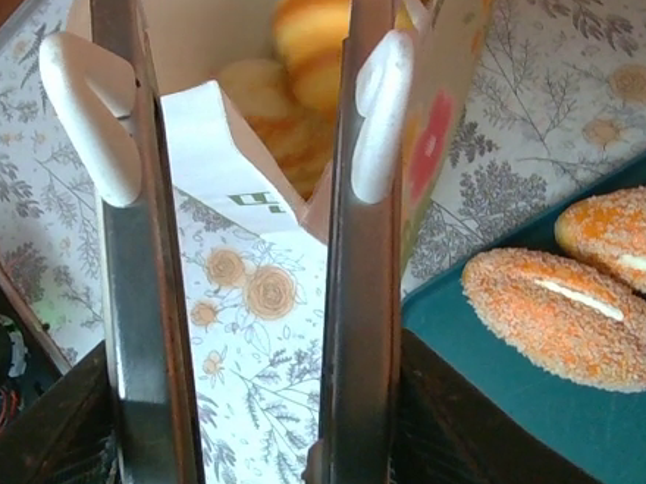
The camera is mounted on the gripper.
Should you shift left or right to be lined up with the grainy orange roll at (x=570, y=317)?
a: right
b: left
a
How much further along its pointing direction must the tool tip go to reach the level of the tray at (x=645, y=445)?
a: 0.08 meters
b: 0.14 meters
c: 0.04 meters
b
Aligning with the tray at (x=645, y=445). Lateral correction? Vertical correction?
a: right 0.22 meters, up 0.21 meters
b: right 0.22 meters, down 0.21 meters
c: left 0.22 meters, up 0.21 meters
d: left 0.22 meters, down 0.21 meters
b
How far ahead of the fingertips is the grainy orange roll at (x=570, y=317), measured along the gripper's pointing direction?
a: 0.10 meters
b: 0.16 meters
b
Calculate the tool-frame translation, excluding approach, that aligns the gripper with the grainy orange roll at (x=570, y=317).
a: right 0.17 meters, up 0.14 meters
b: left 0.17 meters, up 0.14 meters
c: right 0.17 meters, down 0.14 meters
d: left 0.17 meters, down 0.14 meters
c
